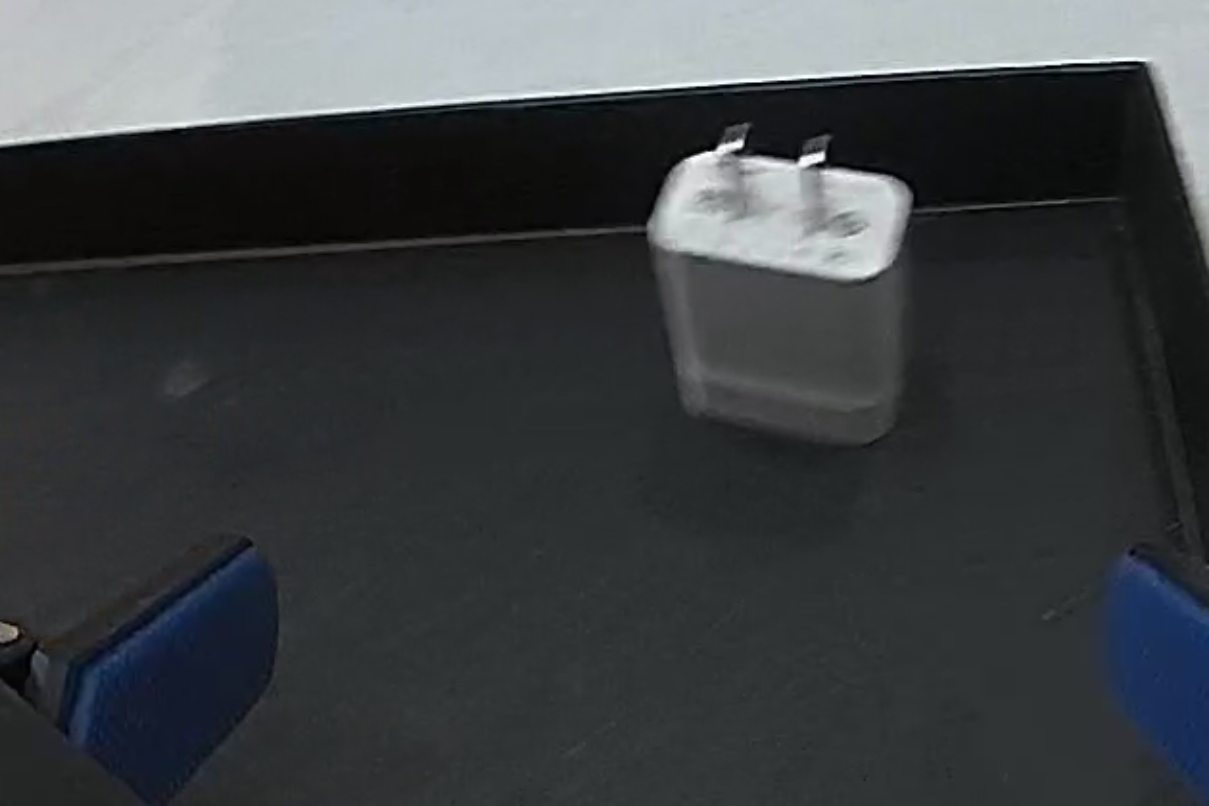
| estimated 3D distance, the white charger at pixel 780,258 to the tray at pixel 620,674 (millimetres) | 68 |
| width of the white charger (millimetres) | 38 |
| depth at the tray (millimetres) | 210 |
